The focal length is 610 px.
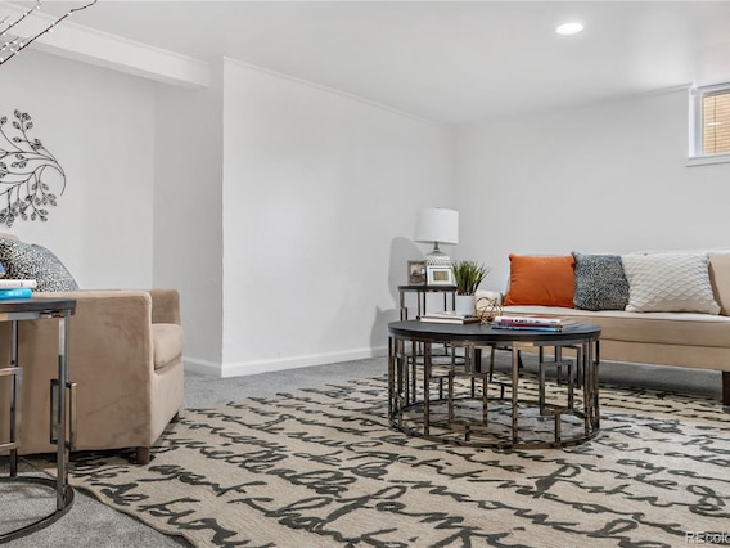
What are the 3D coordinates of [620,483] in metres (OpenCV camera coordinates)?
(0.81, 0.66, 1.95)

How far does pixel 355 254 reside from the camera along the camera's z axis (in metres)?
5.09

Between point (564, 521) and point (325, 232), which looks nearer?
point (564, 521)

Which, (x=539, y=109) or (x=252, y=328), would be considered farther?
(x=539, y=109)

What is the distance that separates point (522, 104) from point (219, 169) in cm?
274

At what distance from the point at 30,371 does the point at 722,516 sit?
212cm

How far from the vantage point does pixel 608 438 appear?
2.53 metres

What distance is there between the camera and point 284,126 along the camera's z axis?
14.9 ft

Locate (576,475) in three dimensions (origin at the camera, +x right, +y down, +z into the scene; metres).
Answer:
(0.69, 0.66, 2.02)

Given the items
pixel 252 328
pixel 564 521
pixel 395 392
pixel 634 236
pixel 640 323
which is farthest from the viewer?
pixel 634 236

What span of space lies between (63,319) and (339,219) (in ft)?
10.9

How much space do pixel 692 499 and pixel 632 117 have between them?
13.2 feet

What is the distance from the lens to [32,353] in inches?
78.7

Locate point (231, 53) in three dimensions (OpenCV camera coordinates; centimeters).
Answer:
(-89, -147, 409)

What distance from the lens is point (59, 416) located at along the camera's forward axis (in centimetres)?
173

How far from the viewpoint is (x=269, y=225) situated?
4417mm

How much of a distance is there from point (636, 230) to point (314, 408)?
334 cm

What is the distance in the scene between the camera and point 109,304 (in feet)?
6.79

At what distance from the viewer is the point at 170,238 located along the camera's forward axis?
455cm

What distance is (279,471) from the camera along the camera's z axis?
2.06 m

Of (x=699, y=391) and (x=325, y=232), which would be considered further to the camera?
(x=325, y=232)

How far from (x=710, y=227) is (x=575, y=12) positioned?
2234mm

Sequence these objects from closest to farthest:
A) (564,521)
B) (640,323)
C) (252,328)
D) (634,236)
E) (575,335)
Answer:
(564,521) < (575,335) < (640,323) < (252,328) < (634,236)
